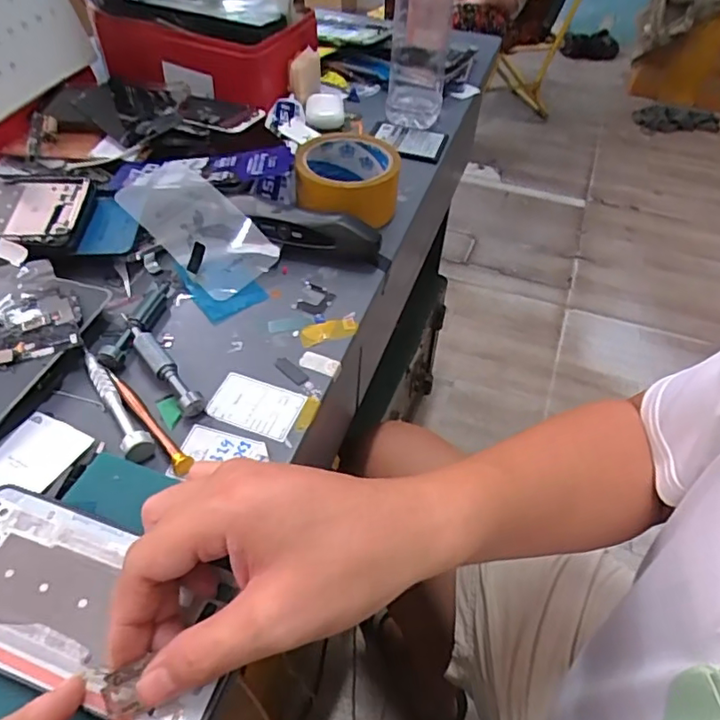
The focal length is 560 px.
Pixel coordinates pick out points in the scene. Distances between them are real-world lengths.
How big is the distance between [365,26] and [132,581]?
80.4 centimetres

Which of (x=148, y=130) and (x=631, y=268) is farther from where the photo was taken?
(x=631, y=268)

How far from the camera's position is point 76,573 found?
280 mm

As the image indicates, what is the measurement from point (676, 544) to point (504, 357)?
1148mm

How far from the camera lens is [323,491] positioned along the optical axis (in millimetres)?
241

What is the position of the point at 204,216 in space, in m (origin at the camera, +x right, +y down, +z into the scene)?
(-0.133, -0.122, 0.480)

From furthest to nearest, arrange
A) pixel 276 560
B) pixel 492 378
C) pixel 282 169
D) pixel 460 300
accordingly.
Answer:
pixel 460 300
pixel 492 378
pixel 282 169
pixel 276 560

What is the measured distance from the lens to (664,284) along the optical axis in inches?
63.65

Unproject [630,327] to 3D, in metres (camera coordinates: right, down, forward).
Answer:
(0.714, -0.086, 1.485)

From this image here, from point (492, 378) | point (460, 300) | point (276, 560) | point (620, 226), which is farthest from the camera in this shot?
point (620, 226)

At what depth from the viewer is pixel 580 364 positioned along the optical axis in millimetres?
1409

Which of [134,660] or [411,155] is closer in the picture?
[134,660]

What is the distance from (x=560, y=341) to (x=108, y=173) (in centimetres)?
118.7

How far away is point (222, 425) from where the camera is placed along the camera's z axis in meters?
0.370

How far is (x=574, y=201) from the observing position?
1.872 m

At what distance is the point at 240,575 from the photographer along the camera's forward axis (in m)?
0.234

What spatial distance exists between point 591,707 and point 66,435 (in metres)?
0.359

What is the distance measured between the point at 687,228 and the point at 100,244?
188.9 centimetres

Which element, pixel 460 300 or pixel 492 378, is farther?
pixel 460 300

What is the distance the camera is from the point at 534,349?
1.438 m

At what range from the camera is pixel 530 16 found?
5.936 ft

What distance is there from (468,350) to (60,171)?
1072mm

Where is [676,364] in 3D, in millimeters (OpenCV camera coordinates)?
(791, 12, 1405)
